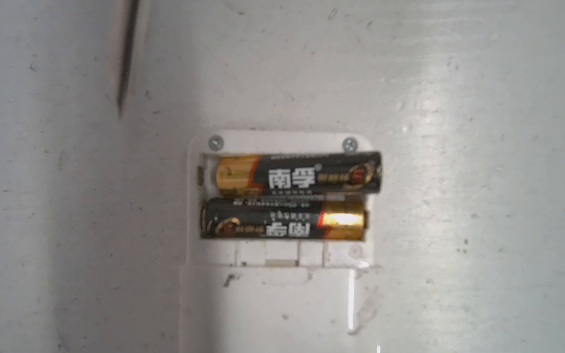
A string stretched from the spot at pixel (514, 89) to the spot at pixel (507, 141) would measure 1.5 centimetres.
The vector from the spot at pixel (50, 170) to the spot at pixel (32, 214) has a length of 1.6 centimetres.
Along the camera's viewing axis, the spot at pixel (32, 214) is 10.2 centimetres out.
